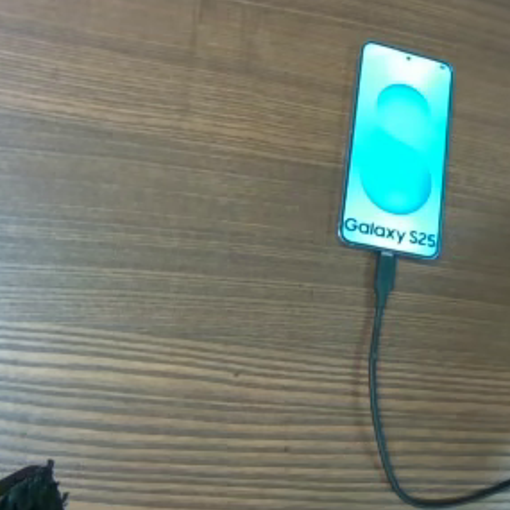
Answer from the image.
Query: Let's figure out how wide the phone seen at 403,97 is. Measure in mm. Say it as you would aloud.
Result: Sixty-five millimetres.
